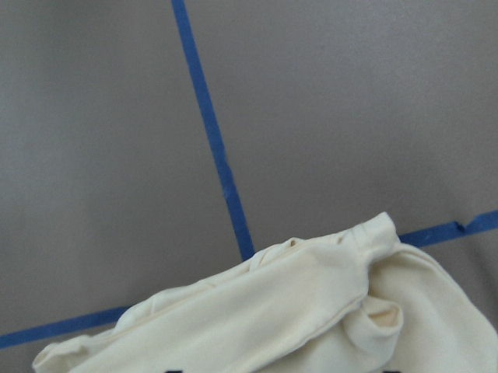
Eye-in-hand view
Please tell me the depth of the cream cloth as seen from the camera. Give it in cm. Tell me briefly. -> In this image, the depth of the cream cloth is roughly 19.0 cm.
